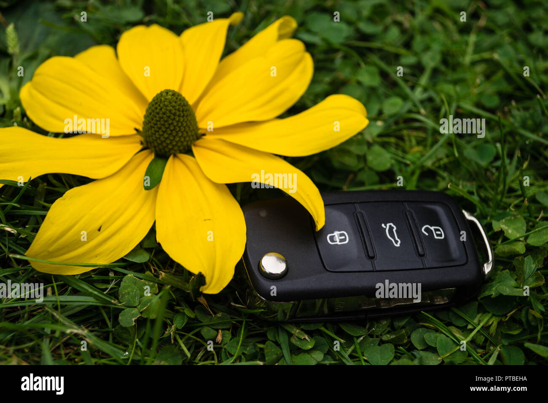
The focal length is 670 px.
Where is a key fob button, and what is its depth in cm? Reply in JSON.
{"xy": [342, 241], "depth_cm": 20.9}
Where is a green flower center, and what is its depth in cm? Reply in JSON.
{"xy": [169, 124], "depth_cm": 21.3}
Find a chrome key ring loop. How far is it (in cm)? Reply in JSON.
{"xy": [486, 243], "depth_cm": 21.9}
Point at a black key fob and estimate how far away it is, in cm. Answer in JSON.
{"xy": [363, 256], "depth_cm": 20.7}
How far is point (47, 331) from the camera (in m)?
0.201
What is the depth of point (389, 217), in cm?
21.6
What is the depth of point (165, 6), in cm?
28.1
